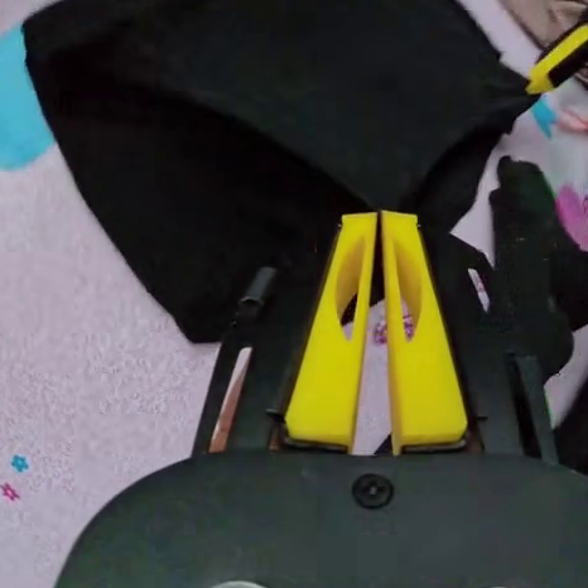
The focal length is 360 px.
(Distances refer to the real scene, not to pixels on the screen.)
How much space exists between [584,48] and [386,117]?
0.210 m

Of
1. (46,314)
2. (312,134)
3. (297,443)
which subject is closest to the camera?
(297,443)

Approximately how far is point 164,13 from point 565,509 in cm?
34.4

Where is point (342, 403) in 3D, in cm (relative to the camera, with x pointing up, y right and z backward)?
(-2.3, 0.9, -7.2)

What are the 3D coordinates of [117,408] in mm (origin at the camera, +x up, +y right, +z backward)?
(-82, -123, -233)

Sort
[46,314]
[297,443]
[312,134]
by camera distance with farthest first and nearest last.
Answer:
[312,134] → [46,314] → [297,443]

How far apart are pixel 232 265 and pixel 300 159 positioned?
9.6cm

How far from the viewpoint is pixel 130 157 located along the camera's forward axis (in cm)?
22.7

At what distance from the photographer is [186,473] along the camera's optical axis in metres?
0.059

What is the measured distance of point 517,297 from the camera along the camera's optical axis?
0.965ft

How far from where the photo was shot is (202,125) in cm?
23.9

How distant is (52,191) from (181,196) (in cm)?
9.4

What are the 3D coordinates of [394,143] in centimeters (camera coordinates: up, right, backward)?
(13.5, 8.8, -29.0)

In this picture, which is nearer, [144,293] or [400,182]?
[144,293]

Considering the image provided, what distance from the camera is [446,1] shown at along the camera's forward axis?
312mm

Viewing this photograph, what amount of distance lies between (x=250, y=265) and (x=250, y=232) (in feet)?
0.077

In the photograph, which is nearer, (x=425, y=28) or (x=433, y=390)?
(x=433, y=390)

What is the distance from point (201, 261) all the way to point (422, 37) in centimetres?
32.6

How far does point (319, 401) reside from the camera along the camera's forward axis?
0.073 m

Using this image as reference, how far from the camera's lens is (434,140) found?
30.1 centimetres

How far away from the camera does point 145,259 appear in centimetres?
23.6

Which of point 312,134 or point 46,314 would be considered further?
point 312,134

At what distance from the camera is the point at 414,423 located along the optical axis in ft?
0.219
